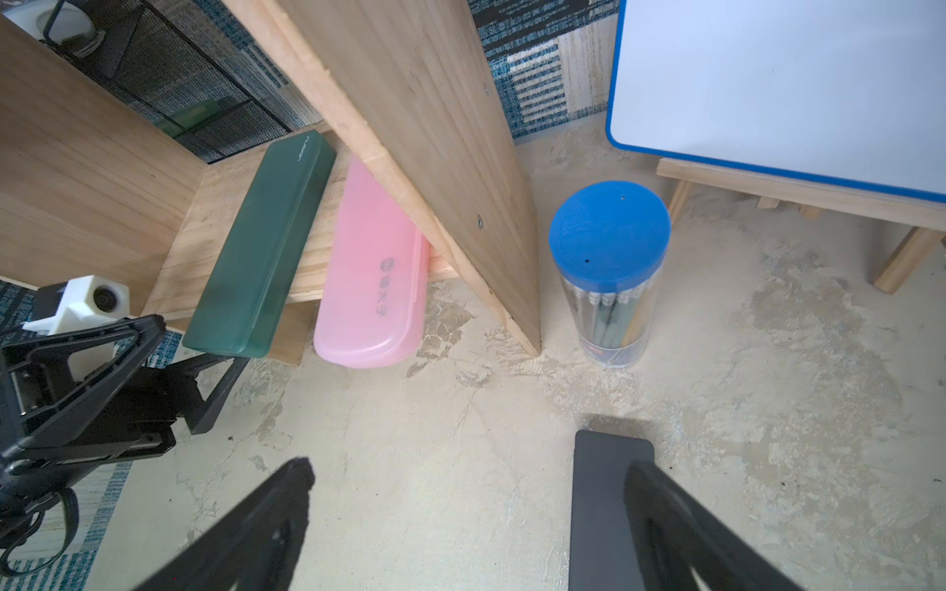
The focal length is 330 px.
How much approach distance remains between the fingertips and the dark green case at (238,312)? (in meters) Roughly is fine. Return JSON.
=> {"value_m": 0.16}
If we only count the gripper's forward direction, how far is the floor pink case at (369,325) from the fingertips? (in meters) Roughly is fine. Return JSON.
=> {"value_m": 0.11}
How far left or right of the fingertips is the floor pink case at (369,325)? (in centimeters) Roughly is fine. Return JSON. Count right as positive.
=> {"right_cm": -6}
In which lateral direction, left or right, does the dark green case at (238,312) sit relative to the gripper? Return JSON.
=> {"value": "left"}
